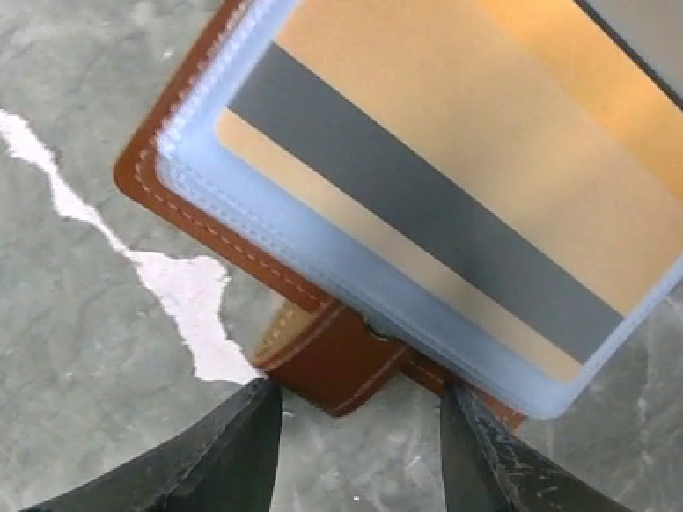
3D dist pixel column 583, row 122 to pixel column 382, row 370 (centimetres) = 6.2
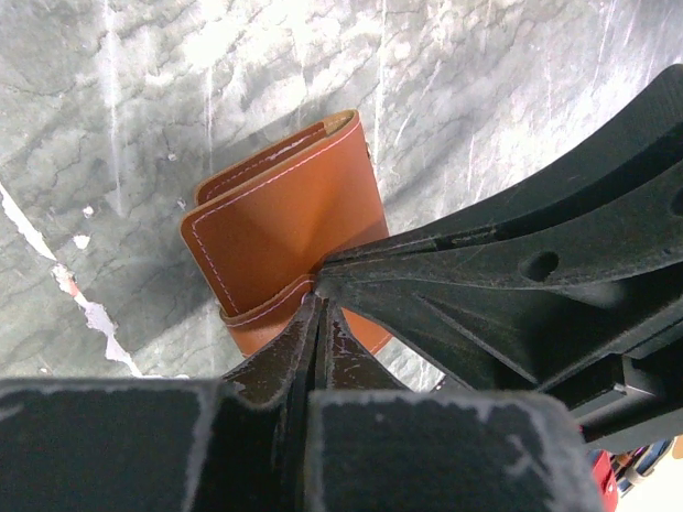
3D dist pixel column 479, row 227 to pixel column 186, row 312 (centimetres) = 10.2
